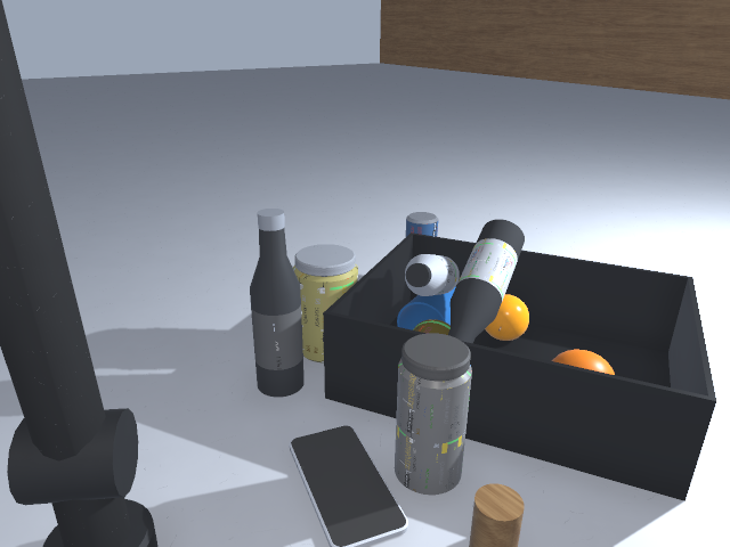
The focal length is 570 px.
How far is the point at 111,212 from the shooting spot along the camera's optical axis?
1372 mm

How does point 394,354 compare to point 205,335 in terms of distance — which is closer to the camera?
point 394,354

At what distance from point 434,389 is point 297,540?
0.608 ft

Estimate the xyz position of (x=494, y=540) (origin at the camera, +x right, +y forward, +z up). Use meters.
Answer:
(0.108, 0.479, -0.223)

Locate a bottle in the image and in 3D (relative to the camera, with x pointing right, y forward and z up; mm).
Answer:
(485, 279), at (148, 707, -8)

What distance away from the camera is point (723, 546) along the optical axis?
20.40 inches

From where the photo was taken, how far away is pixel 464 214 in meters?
1.38

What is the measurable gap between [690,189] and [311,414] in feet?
4.61

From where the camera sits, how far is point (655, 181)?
66.36 inches

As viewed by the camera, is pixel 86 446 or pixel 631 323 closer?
pixel 86 446

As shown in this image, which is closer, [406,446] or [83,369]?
[83,369]

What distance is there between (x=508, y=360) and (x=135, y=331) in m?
0.56

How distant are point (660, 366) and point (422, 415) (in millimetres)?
433

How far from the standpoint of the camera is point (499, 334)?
0.81m

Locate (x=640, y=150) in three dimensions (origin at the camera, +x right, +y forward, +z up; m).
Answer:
(0.998, 2.080, 0.444)

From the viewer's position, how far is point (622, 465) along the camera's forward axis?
1.902ft

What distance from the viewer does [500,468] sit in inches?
23.79

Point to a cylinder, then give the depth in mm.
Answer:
(496,516), 473 mm

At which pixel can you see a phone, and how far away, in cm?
(347, 489), 56.5 cm

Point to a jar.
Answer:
(431,413)

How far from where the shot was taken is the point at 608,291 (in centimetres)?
81.5
